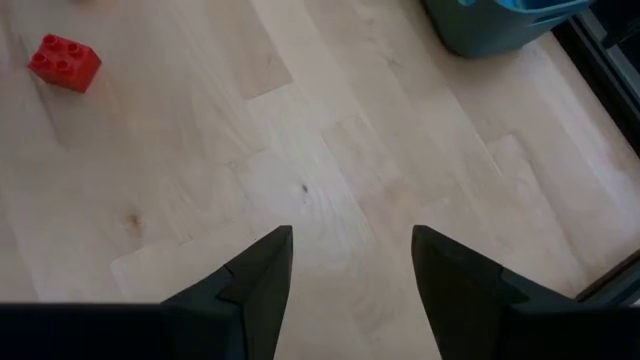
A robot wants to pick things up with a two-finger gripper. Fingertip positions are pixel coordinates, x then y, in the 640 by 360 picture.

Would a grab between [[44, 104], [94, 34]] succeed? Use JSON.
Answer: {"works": true}

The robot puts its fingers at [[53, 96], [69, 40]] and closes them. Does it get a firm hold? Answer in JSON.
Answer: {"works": true}

